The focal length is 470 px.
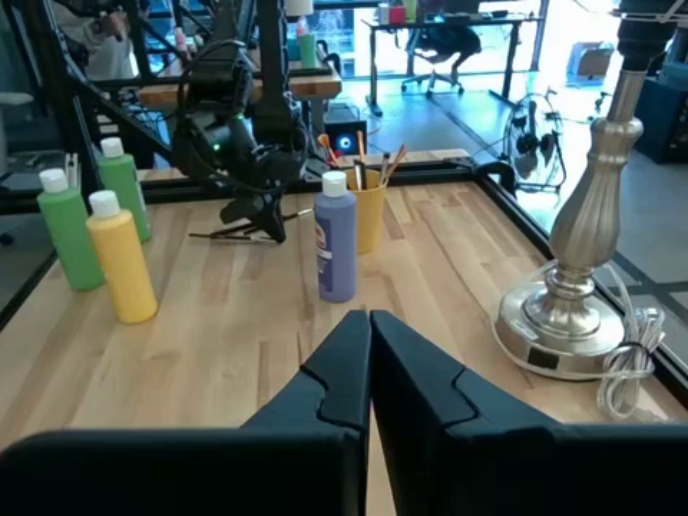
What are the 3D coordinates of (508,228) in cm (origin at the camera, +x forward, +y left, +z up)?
(75.0, -26.1, 4.7)

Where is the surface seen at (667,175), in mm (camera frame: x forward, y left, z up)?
(3005, -2066, 527)

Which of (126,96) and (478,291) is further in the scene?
(126,96)

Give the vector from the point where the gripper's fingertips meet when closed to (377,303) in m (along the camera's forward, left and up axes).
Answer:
(0.482, -0.034, -0.038)

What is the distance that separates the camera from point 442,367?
0.249 feet

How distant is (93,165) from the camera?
0.81m

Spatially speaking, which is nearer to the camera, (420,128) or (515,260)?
(515,260)

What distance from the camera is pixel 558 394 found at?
0.46m

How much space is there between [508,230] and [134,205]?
1.903 feet

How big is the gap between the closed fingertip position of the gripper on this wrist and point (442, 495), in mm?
50

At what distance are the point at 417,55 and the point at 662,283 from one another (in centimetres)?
298.7

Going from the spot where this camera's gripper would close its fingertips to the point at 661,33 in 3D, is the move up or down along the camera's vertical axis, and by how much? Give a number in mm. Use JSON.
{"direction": "up", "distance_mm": 177}

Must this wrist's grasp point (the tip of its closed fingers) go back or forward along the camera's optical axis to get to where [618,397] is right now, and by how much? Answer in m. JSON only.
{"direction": "forward", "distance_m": 0.322}

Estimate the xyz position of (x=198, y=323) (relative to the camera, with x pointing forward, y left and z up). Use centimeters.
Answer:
(56.4, 17.7, -7.9)

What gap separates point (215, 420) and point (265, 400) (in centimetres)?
5.1

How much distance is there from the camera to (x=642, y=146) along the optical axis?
3.26 metres

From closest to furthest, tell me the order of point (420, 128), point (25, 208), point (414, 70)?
point (25, 208) < point (420, 128) < point (414, 70)

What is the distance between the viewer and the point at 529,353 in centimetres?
47.7

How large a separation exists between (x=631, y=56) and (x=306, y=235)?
0.49 m

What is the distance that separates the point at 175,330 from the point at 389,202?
0.44 meters

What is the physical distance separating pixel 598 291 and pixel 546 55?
4.44 metres

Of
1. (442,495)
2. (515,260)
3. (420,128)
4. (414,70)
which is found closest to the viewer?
(442,495)

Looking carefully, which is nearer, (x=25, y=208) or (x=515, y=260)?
(x=515, y=260)

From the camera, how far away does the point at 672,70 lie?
120.01 inches

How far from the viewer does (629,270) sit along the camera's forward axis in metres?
2.10

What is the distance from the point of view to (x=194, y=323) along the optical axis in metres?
0.56

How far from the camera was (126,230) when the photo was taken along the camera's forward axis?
508 millimetres
